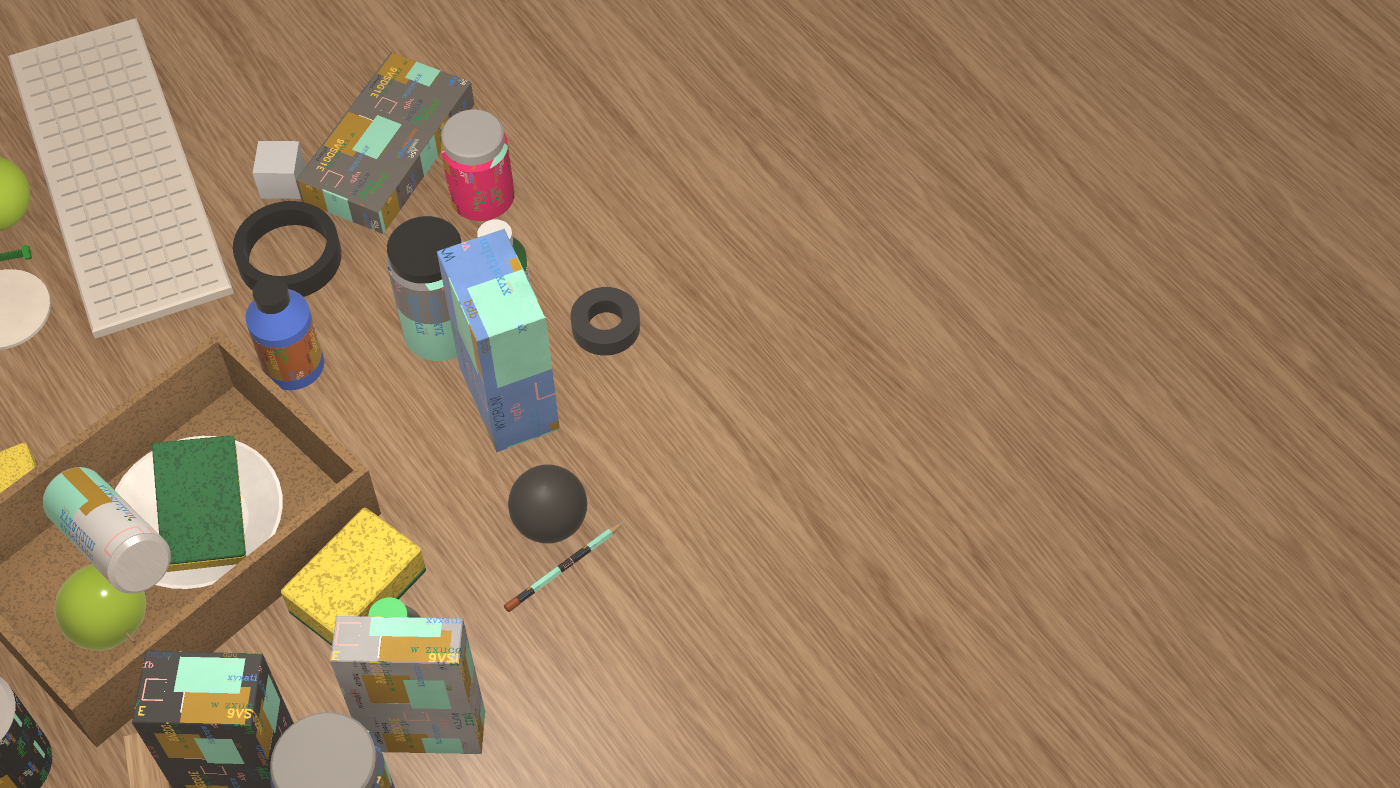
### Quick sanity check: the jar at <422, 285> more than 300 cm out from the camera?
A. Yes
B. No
B

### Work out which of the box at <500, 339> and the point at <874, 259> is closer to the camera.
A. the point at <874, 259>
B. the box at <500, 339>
B

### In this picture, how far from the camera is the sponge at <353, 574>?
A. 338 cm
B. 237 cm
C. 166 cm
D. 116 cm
C

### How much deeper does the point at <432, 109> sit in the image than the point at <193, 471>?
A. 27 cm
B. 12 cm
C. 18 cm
A

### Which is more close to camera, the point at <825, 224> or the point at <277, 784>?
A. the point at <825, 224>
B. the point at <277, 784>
B

